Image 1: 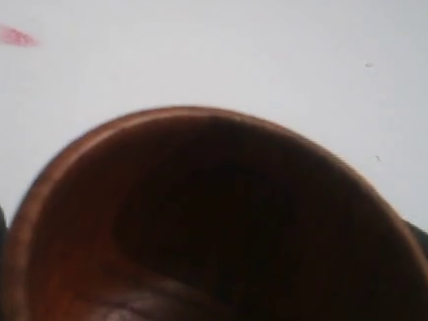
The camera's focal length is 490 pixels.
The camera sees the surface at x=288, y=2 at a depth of 0.31 metres.
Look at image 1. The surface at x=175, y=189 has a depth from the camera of 0.11 metres.
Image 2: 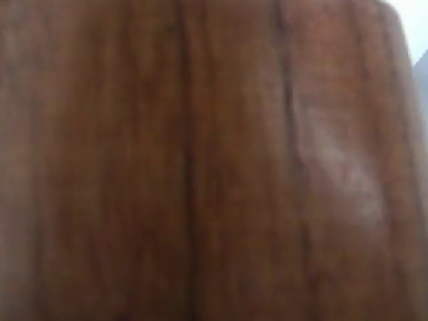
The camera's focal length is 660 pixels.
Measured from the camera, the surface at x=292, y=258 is 0.07 metres away.
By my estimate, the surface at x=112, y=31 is 0.07 metres from the camera.
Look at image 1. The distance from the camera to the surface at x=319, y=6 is 0.32 metres.
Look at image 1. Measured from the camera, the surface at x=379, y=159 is 0.23 metres away.
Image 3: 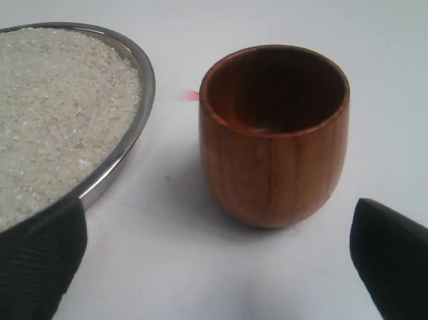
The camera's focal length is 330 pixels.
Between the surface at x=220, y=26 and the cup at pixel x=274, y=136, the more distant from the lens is the surface at x=220, y=26.
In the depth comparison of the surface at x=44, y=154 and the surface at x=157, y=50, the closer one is the surface at x=44, y=154.
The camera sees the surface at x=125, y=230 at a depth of 0.19 metres.
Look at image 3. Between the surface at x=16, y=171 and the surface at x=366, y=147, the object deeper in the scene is the surface at x=366, y=147.
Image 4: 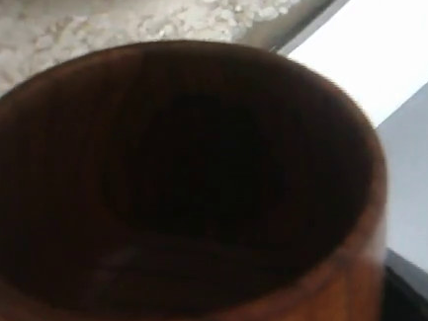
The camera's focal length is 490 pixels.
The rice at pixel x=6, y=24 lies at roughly 0.11 metres from the camera.
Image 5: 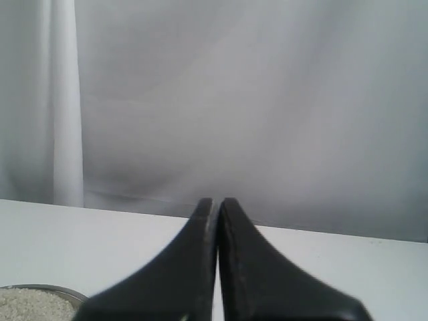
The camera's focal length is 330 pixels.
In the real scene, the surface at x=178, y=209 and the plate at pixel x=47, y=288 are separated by 0.43 metres, point to point.
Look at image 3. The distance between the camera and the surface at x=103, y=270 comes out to 0.18 metres.
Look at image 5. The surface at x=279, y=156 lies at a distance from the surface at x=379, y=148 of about 0.20 metres.
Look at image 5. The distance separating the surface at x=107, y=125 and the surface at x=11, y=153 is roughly 0.26 metres.
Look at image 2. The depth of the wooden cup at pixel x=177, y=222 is 0.07 metres.
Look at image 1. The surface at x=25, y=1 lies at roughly 0.23 metres from the camera.
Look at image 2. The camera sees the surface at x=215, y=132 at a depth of 0.07 metres.
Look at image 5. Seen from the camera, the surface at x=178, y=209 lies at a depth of 0.82 metres.
